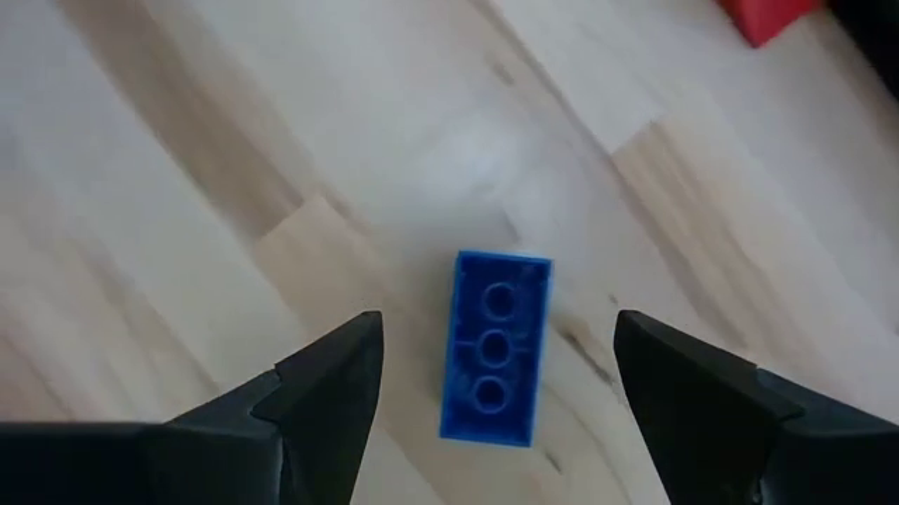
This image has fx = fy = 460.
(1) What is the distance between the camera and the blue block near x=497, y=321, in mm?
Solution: Maybe 147 mm.
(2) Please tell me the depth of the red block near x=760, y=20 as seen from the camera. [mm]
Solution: It's about 159 mm away.
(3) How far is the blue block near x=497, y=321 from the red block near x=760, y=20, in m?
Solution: It comes to 0.141 m.
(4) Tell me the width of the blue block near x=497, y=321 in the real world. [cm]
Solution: Around 3.0 cm, I'd say.
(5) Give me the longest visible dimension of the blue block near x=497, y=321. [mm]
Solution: Around 61 mm, longest side.
